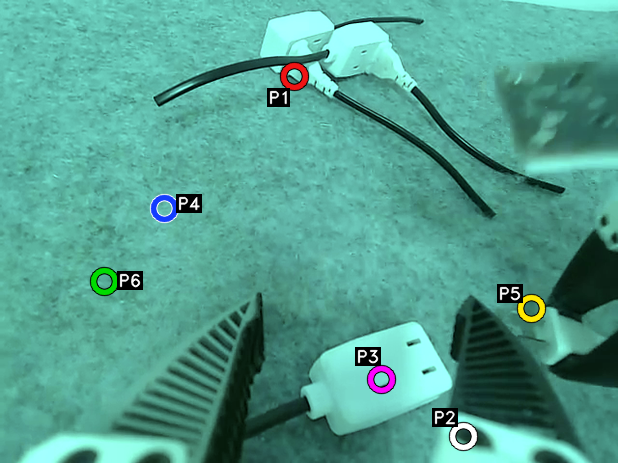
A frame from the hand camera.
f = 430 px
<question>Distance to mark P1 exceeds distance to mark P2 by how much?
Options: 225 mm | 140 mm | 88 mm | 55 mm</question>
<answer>225 mm</answer>
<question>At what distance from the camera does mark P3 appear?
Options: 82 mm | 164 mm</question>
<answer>164 mm</answer>
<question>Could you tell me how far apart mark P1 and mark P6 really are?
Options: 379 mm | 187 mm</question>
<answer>187 mm</answer>
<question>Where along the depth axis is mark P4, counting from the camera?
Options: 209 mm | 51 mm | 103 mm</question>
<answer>209 mm</answer>
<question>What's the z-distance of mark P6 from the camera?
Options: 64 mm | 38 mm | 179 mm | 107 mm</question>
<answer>179 mm</answer>
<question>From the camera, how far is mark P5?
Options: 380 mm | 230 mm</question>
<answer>230 mm</answer>
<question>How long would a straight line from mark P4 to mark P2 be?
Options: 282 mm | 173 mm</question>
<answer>173 mm</answer>
